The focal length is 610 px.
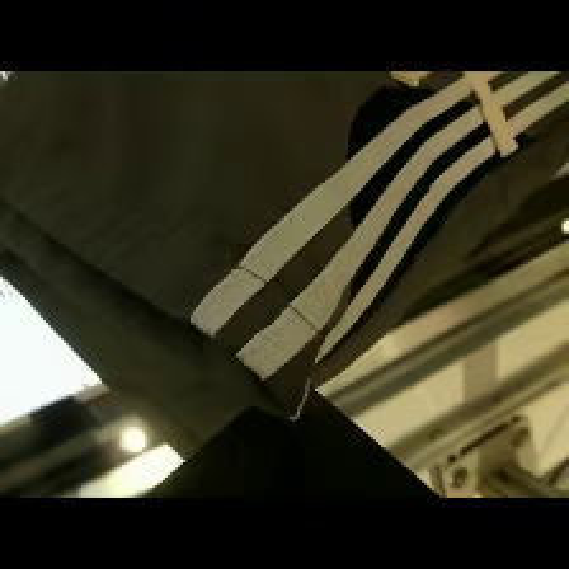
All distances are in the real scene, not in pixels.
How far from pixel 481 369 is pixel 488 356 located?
1.2 cm

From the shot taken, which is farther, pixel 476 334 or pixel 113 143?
pixel 476 334

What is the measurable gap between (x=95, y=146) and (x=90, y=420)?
0.535 ft

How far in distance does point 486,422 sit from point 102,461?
0.313 meters

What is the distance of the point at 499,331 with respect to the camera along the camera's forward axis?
49.8 centimetres

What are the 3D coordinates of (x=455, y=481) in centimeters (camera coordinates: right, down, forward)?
(15.8, 15.5, 50.6)

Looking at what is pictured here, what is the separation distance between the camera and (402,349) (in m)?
0.461

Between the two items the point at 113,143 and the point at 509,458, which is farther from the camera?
the point at 509,458

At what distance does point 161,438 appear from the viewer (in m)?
0.394

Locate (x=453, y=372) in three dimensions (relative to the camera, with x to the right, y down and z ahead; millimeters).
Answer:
(150, 62, 487)

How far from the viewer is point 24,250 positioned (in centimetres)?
34.0

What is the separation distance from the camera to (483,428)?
508mm

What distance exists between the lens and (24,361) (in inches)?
13.75

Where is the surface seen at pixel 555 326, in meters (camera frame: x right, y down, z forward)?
(0.248, 0.027, 0.523)

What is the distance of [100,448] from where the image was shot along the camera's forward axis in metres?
0.377

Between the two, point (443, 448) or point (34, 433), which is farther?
point (443, 448)

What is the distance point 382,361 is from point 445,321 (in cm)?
6.2

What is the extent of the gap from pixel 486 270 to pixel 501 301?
0.105 ft

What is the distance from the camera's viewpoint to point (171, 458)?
0.398 meters

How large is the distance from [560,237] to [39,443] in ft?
1.399

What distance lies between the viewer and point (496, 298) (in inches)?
19.28
